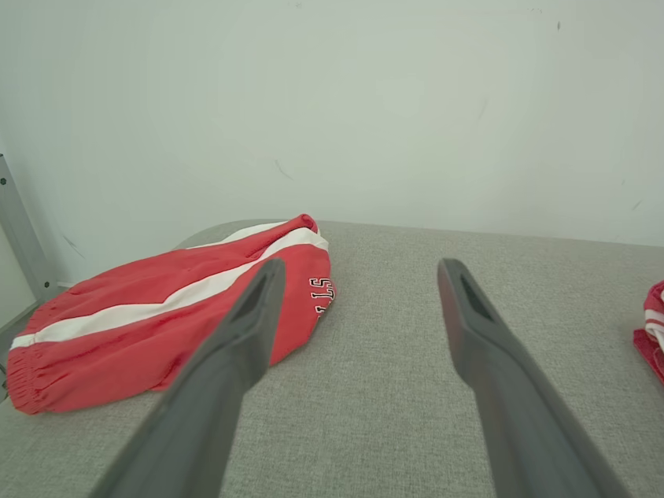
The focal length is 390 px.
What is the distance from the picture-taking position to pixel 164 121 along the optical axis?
0.62 meters

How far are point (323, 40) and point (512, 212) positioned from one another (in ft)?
1.25

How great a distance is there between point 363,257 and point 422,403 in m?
0.17

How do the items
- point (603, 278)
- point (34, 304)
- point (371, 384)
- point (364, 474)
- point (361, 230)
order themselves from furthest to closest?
point (34, 304), point (361, 230), point (603, 278), point (371, 384), point (364, 474)

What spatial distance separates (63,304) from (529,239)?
1.541 ft

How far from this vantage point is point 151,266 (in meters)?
0.37

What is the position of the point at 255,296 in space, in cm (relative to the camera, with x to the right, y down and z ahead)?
(-1.9, 1.1, 9.4)

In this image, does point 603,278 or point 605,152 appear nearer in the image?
point 603,278

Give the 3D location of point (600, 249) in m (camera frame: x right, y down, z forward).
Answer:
(0.297, 0.000, 0.409)

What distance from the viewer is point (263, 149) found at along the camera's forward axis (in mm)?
612

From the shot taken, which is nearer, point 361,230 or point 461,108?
point 361,230

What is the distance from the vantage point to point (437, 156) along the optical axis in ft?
1.86

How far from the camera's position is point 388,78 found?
53.1cm

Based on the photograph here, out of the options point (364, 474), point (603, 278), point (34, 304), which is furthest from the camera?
point (34, 304)

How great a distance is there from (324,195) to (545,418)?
0.58 m

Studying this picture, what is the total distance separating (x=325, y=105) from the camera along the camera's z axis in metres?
0.56

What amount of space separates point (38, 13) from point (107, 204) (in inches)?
12.41

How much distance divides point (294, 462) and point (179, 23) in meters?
0.59

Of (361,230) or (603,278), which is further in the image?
(361,230)

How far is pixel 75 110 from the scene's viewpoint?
638 millimetres

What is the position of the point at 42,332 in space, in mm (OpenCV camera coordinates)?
(-197, 56, 268)

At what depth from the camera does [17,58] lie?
61.4 centimetres

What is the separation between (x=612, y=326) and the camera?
0.28 m
